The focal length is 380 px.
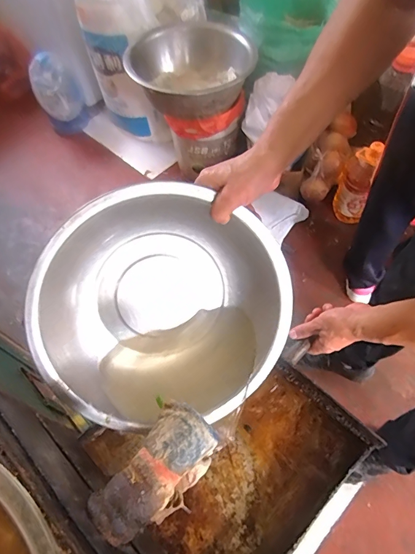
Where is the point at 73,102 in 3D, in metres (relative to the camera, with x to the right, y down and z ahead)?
(-0.663, -0.864, 1.868)

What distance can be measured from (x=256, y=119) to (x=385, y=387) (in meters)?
1.011

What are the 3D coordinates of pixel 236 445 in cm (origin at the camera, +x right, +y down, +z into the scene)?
(4.4, 26.2, 58.7)

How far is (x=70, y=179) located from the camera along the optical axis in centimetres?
194.5

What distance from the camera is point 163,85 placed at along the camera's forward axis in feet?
4.905

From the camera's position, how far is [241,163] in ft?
1.506

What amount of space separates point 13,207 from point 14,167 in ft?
1.606

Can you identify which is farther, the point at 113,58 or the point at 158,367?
the point at 113,58

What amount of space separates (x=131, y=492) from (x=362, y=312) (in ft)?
1.257

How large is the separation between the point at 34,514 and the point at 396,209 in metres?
1.036

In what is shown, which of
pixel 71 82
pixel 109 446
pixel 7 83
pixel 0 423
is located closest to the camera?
pixel 0 423

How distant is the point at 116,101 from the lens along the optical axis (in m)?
1.744

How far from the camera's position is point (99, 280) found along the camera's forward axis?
0.548 meters

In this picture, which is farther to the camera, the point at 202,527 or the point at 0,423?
the point at 202,527

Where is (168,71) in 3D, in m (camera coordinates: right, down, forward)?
(-0.153, -0.808, 1.486)

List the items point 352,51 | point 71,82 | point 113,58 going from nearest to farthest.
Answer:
point 352,51 → point 113,58 → point 71,82

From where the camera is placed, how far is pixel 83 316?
21.56 inches

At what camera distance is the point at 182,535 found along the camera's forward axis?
1.742 ft

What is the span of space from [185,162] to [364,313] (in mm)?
1301

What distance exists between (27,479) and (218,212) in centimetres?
33.3

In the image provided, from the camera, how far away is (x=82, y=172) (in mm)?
1975

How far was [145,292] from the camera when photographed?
577mm

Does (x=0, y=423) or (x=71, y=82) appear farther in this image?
(x=71, y=82)
